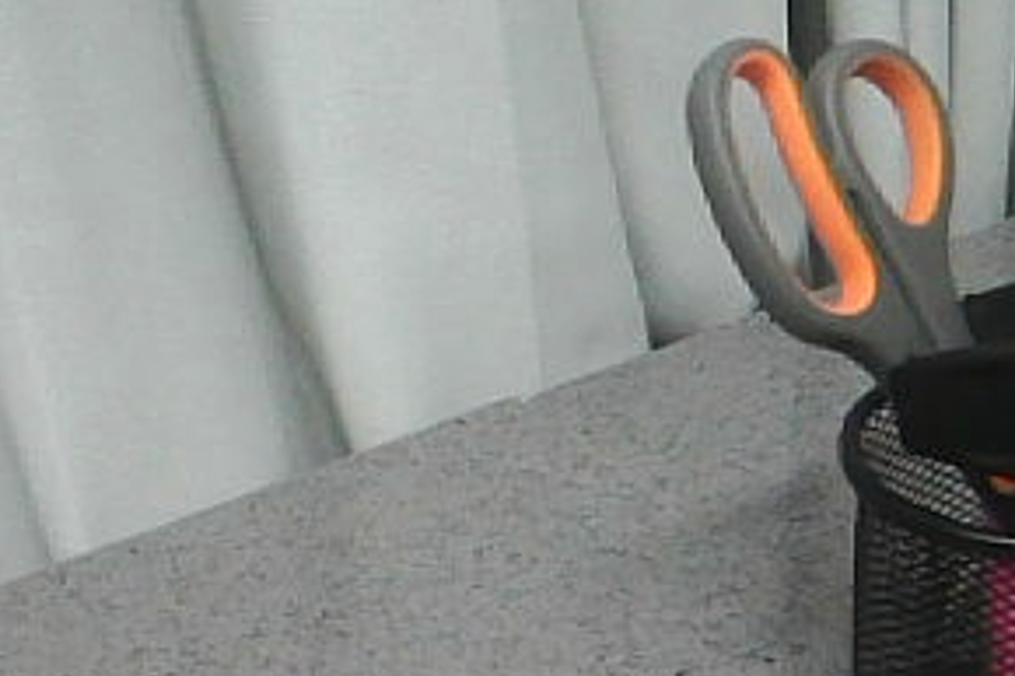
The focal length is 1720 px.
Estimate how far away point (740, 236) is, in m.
0.381
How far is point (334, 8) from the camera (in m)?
0.548
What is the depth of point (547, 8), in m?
0.577
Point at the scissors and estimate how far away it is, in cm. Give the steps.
Location: (887, 309)
Edge pixels: (813, 67), (842, 349)
Apparent size = √((842 − 813)² + (349 − 67)²) = 283 px
Physical size ≈ 6.7 cm
Depth = focal length × physical size / apparent size = 1720 × 6.7 / 283 = 40.7 cm
